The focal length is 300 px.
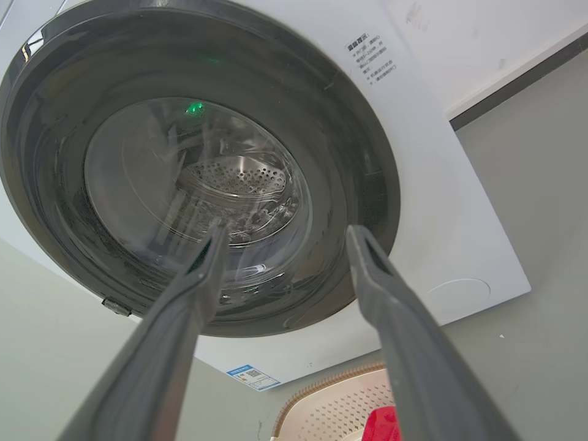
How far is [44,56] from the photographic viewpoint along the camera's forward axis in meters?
0.27

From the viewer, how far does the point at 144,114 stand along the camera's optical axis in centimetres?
34.1

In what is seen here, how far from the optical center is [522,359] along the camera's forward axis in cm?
47.3

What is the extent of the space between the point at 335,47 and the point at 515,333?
0.53 meters

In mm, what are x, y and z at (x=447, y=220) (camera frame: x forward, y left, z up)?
(425, -211, 1)

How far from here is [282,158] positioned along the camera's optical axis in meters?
0.39

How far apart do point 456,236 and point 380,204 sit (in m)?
0.17

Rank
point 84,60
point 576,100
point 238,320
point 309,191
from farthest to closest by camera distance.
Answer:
point 576,100, point 238,320, point 309,191, point 84,60

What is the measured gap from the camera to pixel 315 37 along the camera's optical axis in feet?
0.95

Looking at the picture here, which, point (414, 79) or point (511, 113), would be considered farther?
point (511, 113)

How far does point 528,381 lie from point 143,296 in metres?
0.61

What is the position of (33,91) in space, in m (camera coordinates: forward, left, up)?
(0.290, 0.267, 0.132)

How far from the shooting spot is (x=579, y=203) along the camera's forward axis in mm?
578

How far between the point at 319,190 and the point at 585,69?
89.8 cm

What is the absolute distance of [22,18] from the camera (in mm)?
291

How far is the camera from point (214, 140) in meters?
0.39

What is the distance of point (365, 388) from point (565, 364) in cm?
29.0

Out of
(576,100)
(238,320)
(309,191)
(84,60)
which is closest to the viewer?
(84,60)

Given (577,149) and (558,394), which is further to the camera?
(577,149)

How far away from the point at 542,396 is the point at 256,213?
491mm

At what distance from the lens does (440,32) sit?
0.80 metres

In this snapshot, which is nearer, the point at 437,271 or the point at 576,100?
the point at 437,271

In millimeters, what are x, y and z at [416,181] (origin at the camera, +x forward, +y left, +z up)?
(384, -152, 49)
